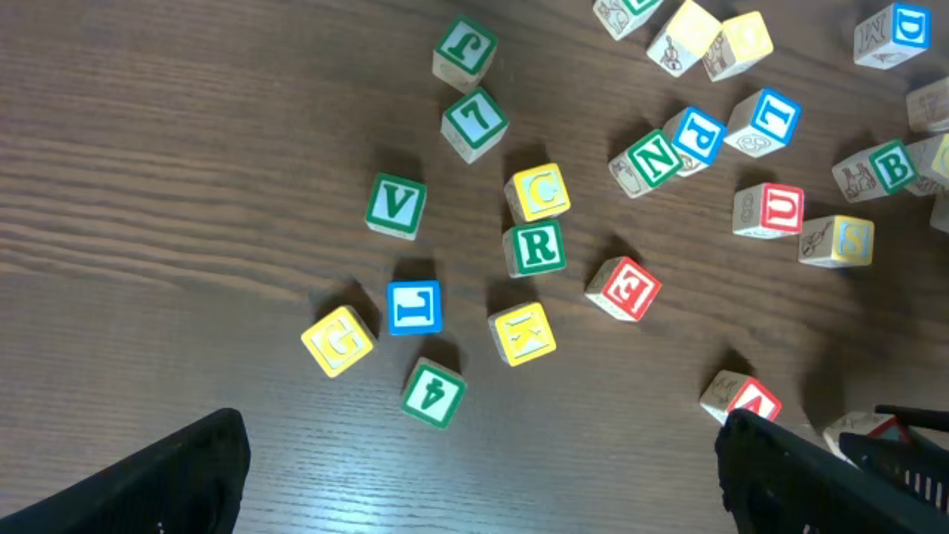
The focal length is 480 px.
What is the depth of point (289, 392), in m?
0.294
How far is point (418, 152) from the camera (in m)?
0.314
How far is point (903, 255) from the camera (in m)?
0.355
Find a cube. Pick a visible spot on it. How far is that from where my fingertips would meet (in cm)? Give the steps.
Where the fingertips would meet: pixel (473, 438), depth ≈ 9.5 cm
Cube: pixel (337, 338), depth ≈ 27.1 cm
Ahead = object depth - fingertip depth = 27.1 - 9.5 = 17.6 cm
Right of the fingertips ≈ -7.8 cm
Down from the fingertips ≈ 0.6 cm
Straight-line distance = √(ahead² + right² + down²) = √(17.6² + (-7.8)² + 0.6²) = 19.3 cm
